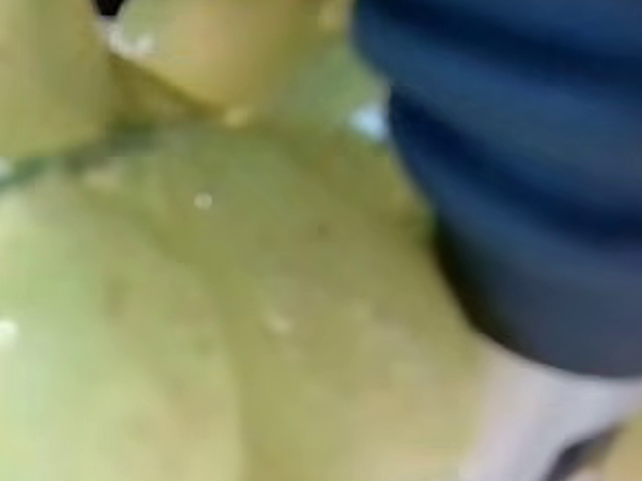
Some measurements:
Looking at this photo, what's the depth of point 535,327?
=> 2.6 inches
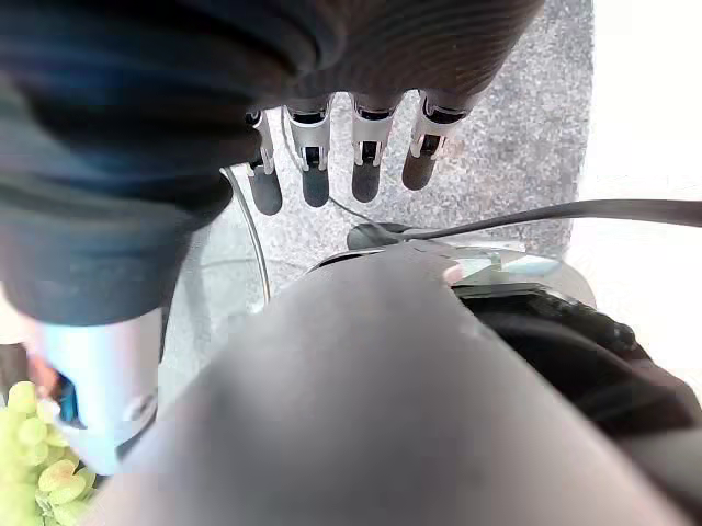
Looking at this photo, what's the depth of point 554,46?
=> 23.2 inches
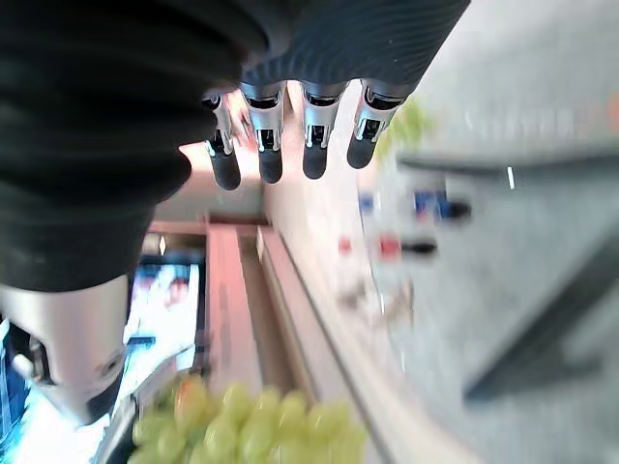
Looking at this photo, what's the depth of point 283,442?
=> 5.9 inches
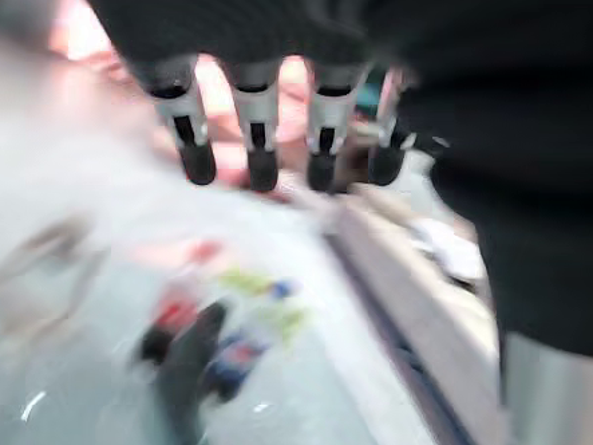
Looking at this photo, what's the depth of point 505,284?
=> 2.4 inches
